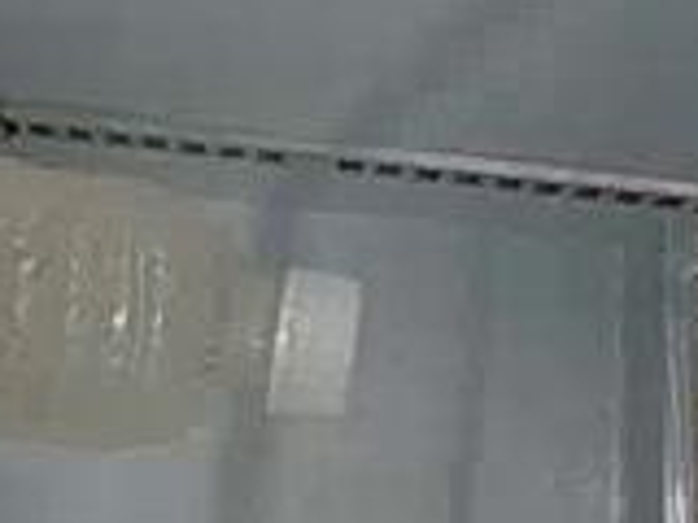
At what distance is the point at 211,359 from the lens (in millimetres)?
181

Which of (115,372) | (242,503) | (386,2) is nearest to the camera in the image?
(115,372)

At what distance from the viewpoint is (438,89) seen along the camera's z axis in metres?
0.297

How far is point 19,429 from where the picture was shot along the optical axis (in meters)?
0.178

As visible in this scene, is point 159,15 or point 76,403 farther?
point 159,15

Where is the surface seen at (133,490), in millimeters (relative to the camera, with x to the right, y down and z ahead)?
(-76, 80, 326)

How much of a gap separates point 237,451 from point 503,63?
16.0cm

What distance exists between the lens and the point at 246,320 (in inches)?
7.22

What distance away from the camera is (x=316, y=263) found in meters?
0.361

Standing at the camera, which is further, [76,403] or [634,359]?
[634,359]

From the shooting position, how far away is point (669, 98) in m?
0.289

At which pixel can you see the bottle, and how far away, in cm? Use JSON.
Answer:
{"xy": [89, 311], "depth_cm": 17.2}

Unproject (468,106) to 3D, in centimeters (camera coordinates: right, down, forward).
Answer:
(3.7, -4.9, 30.3)

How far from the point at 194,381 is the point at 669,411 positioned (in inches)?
8.75

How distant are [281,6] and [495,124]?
0.083 meters

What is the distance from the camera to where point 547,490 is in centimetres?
33.6

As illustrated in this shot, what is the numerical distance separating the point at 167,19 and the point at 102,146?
0.081 meters

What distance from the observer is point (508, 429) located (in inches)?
13.51
